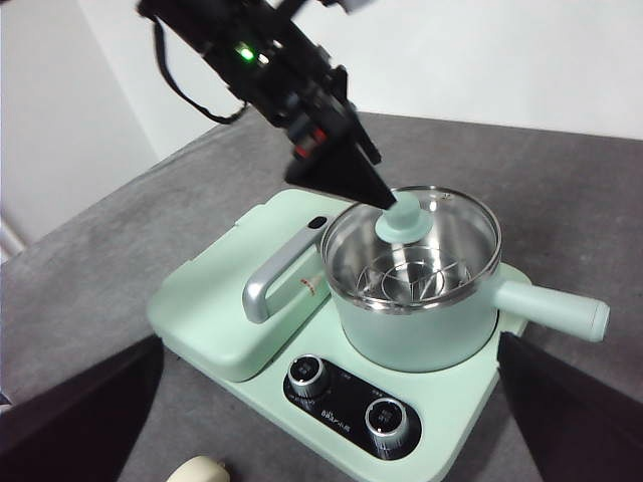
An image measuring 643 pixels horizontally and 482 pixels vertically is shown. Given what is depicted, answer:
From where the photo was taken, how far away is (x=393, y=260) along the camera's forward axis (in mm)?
428

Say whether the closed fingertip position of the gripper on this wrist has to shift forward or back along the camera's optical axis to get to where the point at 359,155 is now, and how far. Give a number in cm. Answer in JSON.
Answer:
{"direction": "forward", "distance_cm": 22.1}

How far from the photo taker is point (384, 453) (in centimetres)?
35.2

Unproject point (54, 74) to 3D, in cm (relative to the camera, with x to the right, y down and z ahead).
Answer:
(-79.6, -47.8, 131.6)

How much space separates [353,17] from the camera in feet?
2.851

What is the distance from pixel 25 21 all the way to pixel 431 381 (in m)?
1.418

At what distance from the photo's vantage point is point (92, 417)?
0.092 metres

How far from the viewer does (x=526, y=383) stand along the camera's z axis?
0.343 feet

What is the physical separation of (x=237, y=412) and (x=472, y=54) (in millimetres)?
668

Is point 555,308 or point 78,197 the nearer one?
point 555,308

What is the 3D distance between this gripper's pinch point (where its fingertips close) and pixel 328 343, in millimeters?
334

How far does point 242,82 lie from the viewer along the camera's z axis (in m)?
0.319

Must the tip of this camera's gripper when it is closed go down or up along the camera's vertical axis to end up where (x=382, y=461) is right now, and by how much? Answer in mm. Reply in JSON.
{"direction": "down", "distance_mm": 141}

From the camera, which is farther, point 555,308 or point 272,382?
point 272,382

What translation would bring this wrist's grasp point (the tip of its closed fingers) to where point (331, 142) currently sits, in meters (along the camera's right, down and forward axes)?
(0.000, -0.102, 0.211)

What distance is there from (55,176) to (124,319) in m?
1.012

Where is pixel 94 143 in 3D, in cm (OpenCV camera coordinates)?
(-75.0, -30.9, 145.6)

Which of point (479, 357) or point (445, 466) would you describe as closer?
point (445, 466)

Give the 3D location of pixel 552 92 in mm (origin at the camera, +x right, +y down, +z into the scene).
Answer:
(356, -235, 728)

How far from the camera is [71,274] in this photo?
2.375ft

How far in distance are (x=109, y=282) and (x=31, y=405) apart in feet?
2.178

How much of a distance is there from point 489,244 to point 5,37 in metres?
1.400

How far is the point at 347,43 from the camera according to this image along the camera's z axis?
911 mm

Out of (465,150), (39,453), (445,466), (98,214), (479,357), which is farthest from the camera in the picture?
(98,214)

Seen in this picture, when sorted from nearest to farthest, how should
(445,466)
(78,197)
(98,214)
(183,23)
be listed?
(183,23) → (445,466) → (98,214) → (78,197)

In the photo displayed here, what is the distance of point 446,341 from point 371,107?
694 mm

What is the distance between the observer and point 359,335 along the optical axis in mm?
409
